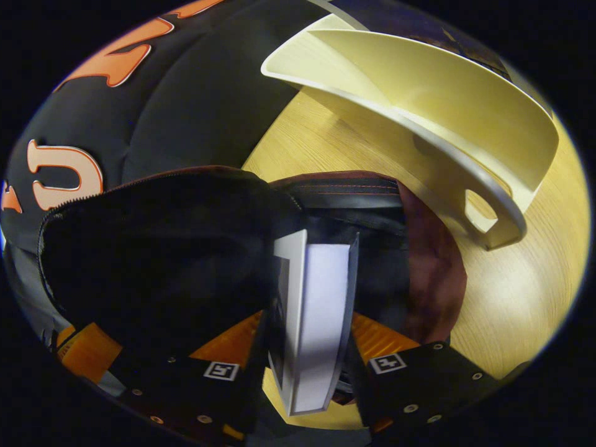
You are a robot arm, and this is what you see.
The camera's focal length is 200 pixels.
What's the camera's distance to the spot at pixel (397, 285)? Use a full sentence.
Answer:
From the lens, the spot at pixel (397, 285) is about 19.9 cm away.
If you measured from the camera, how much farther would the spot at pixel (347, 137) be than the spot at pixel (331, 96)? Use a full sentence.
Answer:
The depth of the spot at pixel (347, 137) exceeds that of the spot at pixel (331, 96) by 17.3 cm.
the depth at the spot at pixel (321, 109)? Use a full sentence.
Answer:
The z-distance from the camera to the spot at pixel (321, 109) is 33.8 cm.
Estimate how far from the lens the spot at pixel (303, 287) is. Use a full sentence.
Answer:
The spot at pixel (303, 287) appears at a camera distance of 9.3 cm.
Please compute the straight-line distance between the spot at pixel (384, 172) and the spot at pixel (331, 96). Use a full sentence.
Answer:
As the crow flies, the spot at pixel (384, 172) to the spot at pixel (331, 96) is 15.5 cm.
